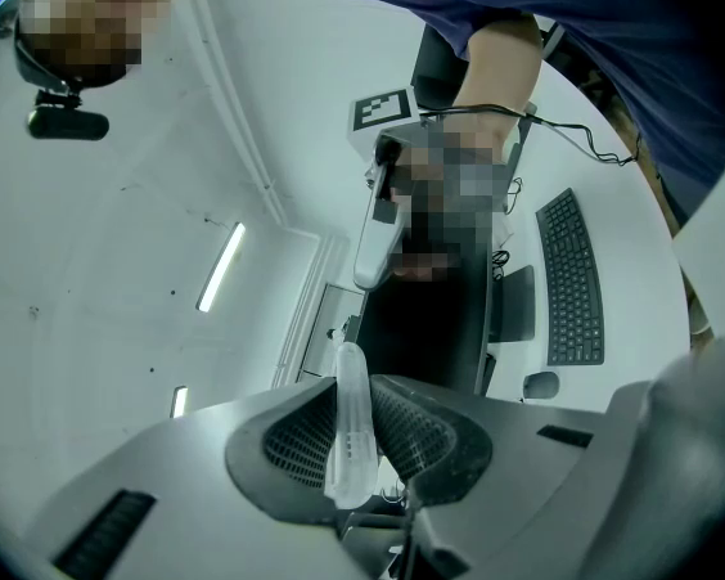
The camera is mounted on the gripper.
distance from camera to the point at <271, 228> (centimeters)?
Close to 346.3 cm.
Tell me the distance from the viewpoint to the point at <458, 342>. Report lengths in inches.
Depth: 17.4 in.
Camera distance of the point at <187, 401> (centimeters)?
Roughly 219.3 cm from the viewpoint.
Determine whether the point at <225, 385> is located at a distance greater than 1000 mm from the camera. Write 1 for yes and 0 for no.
1
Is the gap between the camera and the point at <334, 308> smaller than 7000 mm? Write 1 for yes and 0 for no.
1
